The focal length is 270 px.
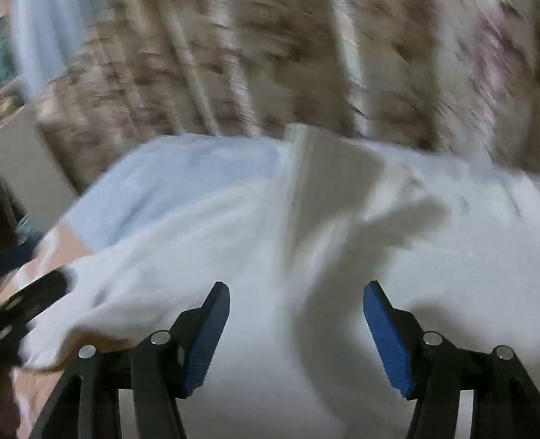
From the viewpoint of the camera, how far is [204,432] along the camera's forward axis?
109 millimetres

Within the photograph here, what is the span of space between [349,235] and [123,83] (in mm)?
933

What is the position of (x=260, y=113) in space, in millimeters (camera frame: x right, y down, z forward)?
(-21, -209, 496)

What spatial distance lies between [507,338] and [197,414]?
18.1cm

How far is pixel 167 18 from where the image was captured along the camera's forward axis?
460mm

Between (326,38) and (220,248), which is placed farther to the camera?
(326,38)

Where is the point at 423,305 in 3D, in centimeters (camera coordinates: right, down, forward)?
(8.7, 5.0, 12.8)

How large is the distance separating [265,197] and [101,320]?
0.171 m

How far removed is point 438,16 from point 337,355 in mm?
481

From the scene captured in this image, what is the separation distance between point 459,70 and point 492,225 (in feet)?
1.004

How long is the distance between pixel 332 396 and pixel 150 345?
93 millimetres

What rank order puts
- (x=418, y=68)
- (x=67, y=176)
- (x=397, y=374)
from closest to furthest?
(x=397, y=374) → (x=418, y=68) → (x=67, y=176)

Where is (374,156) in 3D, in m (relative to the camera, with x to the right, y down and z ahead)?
(0.097, -0.060, 0.231)

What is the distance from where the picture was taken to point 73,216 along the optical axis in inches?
14.21

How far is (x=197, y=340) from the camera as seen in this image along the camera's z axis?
77 mm

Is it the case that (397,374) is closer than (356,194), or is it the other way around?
(397,374)

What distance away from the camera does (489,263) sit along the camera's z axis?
12.6 cm

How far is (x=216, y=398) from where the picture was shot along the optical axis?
0.124 meters

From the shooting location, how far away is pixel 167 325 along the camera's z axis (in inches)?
6.47

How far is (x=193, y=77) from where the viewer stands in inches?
22.69

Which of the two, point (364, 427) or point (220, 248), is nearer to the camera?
point (364, 427)

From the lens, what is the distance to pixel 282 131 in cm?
52.6

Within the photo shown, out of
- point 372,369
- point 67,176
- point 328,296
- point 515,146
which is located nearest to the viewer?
point 372,369
